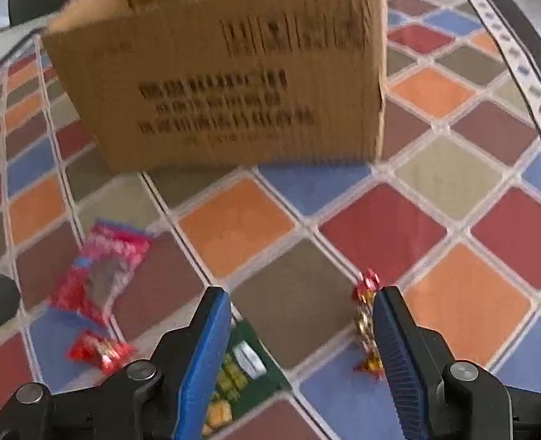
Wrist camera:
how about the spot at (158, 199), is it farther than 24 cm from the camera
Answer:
yes
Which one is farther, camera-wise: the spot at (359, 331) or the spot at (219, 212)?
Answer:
the spot at (219, 212)
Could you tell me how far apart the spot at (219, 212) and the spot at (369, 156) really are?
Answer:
12.0 cm
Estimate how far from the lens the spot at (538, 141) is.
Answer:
27.8 cm
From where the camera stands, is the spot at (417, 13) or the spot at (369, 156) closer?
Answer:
the spot at (369, 156)
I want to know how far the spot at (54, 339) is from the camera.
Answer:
24.8 cm
